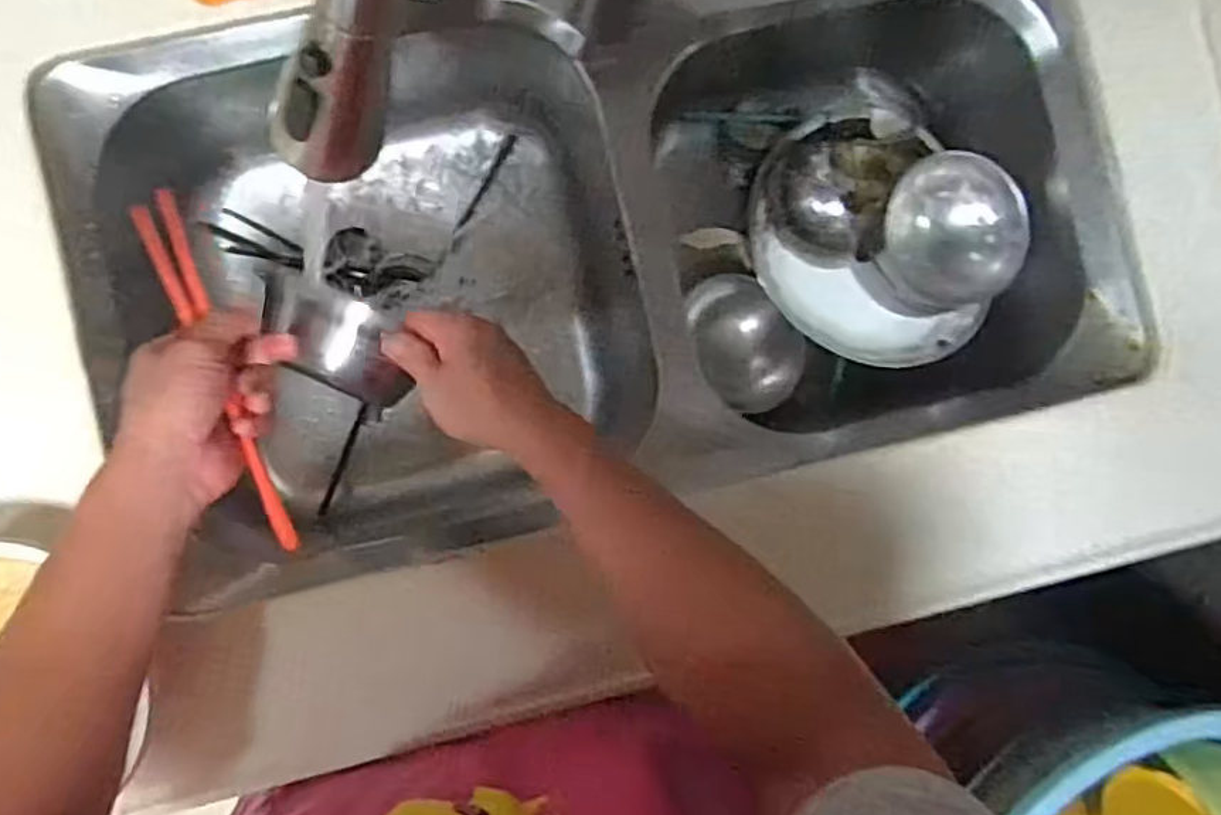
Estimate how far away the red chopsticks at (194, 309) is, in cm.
51.3
